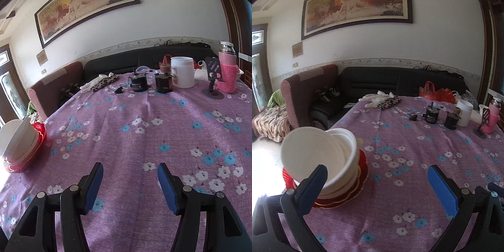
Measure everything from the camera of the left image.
> So is the white plastic tub located at (182, 71) further from the camera than 0.2 m, would you say?
Yes
> Tell me how far into the scene the black phone stand located at (212, 77) sits, measured from the camera.
Close to 0.279 m.
> How much distance separates the camera from the spot at (123, 192)?
Roughly 0.157 m.
> Estimate the camera's range to the spot at (198, 49).
Roughly 1.002 m from the viewpoint.
